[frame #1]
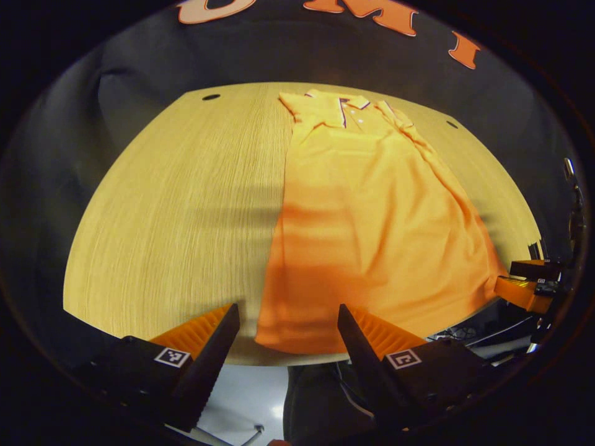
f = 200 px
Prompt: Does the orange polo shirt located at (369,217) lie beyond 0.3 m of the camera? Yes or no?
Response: no

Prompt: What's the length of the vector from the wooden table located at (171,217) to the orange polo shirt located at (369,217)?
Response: 0.253 m

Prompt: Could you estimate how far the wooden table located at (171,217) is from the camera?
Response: 0.221 m

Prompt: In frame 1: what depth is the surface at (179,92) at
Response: 0.460 m

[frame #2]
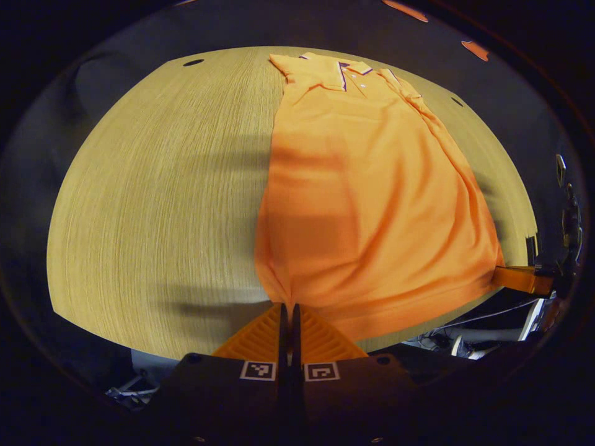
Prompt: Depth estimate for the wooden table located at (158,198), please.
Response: 0.168 m

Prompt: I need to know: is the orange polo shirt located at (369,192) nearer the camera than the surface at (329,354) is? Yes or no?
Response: no

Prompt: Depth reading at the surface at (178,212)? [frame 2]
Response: 0.166 m

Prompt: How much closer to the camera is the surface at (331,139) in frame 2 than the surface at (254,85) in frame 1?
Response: 0.277 m

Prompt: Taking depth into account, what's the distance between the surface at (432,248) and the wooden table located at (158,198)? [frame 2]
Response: 0.299 m

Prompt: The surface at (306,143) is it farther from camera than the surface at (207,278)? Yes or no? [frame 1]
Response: yes

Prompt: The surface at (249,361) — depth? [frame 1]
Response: 0.141 m

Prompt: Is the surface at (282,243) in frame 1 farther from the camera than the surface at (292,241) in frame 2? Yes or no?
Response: yes

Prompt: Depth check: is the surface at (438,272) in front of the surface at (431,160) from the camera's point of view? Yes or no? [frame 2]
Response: yes

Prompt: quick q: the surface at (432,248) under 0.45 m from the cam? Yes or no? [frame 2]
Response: yes

